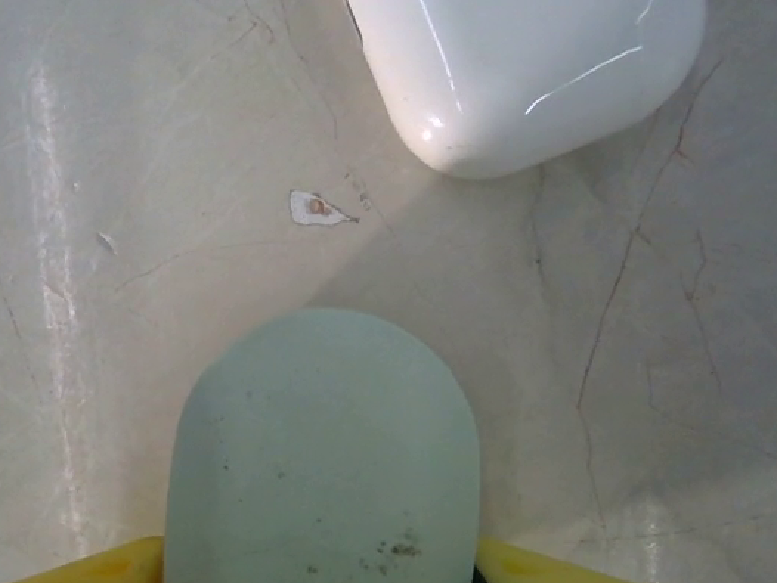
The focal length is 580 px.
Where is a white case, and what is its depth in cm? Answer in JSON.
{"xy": [528, 67], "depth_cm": 7.4}
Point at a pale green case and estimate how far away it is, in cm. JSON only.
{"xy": [319, 504], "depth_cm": 7.6}
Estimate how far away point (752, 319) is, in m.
0.095
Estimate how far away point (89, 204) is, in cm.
9.6
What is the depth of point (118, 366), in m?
0.098
